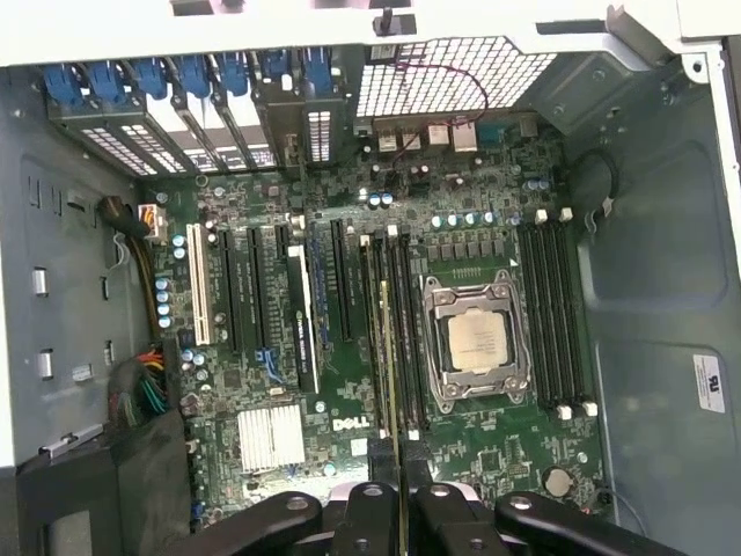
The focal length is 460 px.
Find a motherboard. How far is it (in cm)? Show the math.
Pixel: (454, 344)
Edge pixels: (182, 353), (582, 311)
Size in the image = sqrt((582 - 182)^2 + (353 - 311)^2) = 402 px
Actual size: about 30.4 cm
Depth = focal length * actual size / size in the image = 460 * 30.4 / 402 = 34.8 cm
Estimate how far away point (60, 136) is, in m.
0.24
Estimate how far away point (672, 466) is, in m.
0.28
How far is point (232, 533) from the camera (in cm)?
9.4
